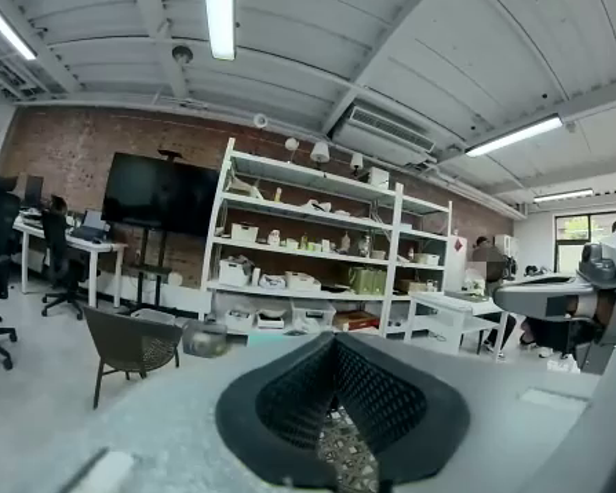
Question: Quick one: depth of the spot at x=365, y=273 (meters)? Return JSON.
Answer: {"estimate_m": 2.27}

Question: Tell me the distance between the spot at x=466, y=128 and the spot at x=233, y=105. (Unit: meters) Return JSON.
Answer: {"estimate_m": 3.26}

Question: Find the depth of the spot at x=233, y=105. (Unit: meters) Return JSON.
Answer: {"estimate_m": 2.58}

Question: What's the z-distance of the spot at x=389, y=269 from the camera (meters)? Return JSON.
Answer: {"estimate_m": 2.35}

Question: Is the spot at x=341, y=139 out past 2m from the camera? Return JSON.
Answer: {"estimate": true}

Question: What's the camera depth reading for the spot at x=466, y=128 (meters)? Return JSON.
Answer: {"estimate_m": 2.05}

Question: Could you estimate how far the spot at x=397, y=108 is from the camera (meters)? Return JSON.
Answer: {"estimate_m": 1.82}

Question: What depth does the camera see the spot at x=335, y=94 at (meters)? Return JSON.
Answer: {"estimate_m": 2.10}

